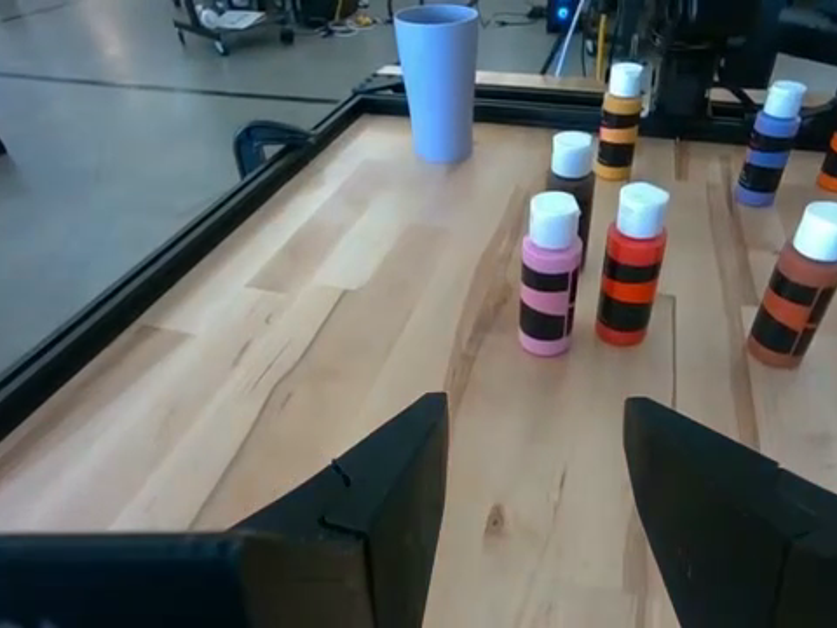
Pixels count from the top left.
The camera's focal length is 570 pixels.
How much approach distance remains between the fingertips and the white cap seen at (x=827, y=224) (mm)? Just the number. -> 191
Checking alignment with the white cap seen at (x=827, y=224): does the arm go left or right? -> right
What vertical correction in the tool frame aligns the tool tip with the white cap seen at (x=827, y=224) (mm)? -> 3 up
